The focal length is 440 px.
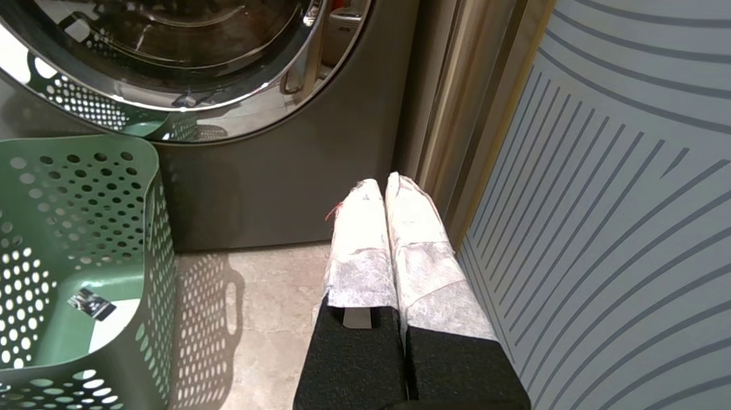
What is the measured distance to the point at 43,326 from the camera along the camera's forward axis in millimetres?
719

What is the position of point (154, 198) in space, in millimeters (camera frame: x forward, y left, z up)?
(602, 297, 10)

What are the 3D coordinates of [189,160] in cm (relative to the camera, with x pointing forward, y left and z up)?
(70.4, 28.9, 7.3)

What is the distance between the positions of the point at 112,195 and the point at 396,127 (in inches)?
19.38

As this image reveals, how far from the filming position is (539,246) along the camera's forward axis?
0.958 feet

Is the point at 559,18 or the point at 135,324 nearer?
the point at 559,18

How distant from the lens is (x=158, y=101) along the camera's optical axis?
0.61 metres

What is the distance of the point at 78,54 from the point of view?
0.56 metres

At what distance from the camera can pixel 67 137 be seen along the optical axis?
630 mm

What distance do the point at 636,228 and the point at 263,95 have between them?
53.1 cm

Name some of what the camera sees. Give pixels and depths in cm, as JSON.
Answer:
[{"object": "basket", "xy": [50, 268], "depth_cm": 74.6}, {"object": "striped frosted panel", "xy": [642, 201], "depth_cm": 20.3}]

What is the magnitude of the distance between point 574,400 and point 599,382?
1.15 inches

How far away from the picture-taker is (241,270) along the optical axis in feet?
2.83

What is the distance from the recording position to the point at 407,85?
0.72 metres

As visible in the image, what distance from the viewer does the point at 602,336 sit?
23.5 cm

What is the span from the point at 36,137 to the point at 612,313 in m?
0.77

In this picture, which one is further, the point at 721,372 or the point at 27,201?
the point at 27,201

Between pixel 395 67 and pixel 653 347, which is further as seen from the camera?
pixel 395 67
